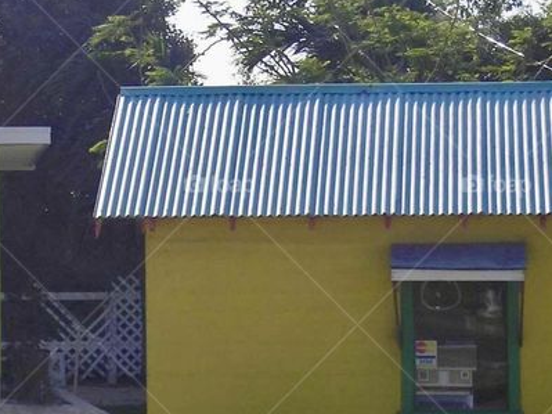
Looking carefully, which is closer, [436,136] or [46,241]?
[436,136]

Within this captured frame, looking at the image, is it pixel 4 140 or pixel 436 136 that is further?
pixel 4 140

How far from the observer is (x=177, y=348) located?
46.4ft

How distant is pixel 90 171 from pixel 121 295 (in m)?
2.44

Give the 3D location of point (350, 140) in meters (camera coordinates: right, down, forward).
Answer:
(0.70, -0.62, 14.74)

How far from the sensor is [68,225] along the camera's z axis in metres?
25.7

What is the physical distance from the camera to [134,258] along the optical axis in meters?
24.4

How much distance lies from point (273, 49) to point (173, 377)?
1266 cm

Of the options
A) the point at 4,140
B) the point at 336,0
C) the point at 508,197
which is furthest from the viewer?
the point at 336,0

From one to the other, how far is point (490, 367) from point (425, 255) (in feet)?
3.94

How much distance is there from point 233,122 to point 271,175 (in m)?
0.93

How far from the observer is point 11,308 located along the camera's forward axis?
72.5ft

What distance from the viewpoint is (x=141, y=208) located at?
1388 cm

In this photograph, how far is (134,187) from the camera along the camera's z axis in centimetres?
1411

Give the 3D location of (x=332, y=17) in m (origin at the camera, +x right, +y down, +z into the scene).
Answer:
(0.90, -3.03, 25.15)

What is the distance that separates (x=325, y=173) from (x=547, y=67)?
11.9 m

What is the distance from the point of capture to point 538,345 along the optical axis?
14.1m

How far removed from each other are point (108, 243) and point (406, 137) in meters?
11.1

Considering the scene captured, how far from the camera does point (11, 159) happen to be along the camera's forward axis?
2164 centimetres

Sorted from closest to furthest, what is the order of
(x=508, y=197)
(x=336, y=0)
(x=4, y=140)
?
(x=508, y=197) → (x=4, y=140) → (x=336, y=0)

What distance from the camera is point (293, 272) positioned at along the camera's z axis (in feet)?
46.4

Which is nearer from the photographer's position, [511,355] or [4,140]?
[511,355]

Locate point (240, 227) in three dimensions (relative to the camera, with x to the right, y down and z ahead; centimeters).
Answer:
(-33, 19, 1416)
